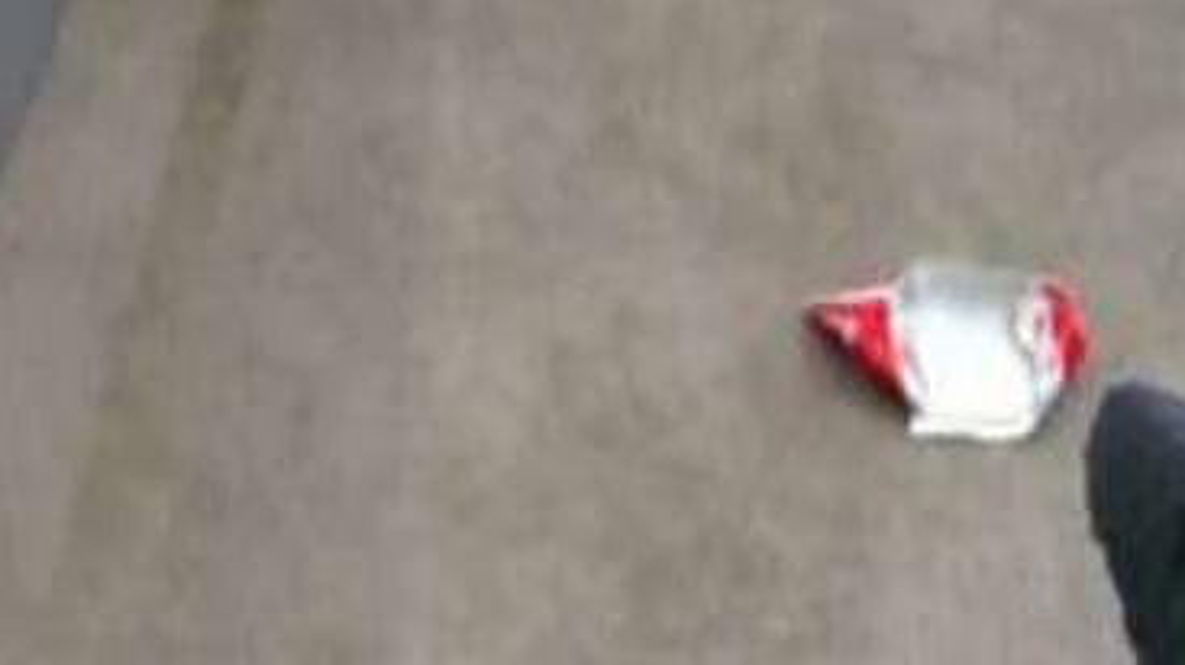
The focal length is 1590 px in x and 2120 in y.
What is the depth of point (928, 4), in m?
1.26
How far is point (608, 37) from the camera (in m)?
1.24
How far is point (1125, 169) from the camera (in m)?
1.11
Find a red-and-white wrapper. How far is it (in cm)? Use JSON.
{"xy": [954, 347], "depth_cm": 94.6}
